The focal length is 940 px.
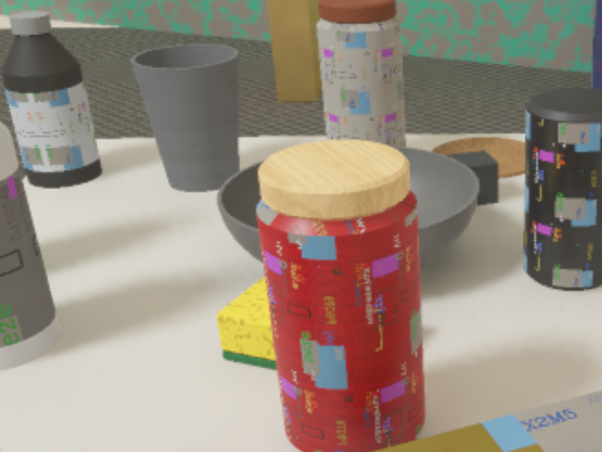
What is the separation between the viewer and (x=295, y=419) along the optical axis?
0.462m

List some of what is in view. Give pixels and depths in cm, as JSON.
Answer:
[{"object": "cup", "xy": [193, 112], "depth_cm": 79.2}, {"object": "can", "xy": [573, 187], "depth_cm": 57.3}, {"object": "jar", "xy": [344, 295], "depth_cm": 41.8}]

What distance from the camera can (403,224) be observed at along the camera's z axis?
41.9 cm

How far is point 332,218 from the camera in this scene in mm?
408

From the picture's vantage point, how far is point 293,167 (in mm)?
430
